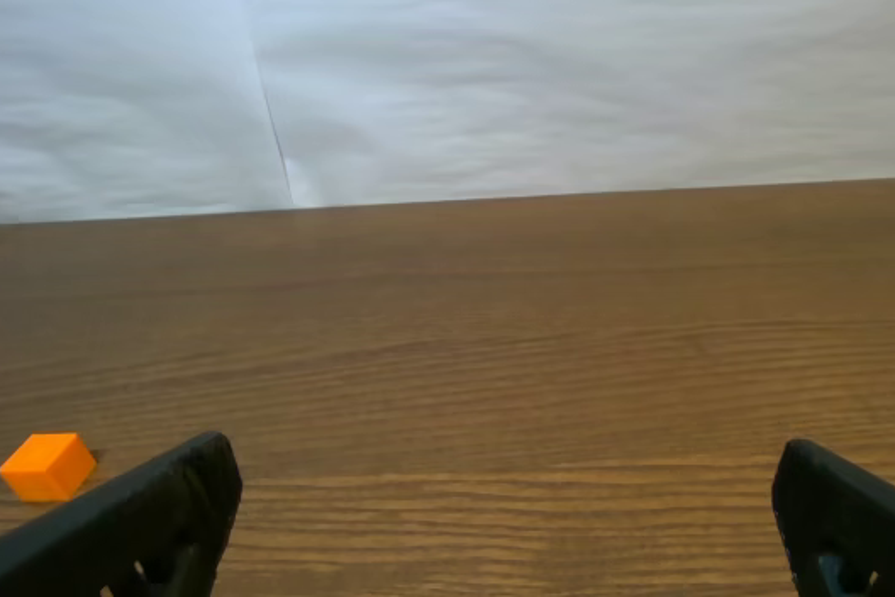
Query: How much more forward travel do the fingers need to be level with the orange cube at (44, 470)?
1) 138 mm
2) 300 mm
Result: 1) 138 mm
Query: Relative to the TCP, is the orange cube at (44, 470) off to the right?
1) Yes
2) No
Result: 2) No
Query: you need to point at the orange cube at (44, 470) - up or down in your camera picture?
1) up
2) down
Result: 2) down
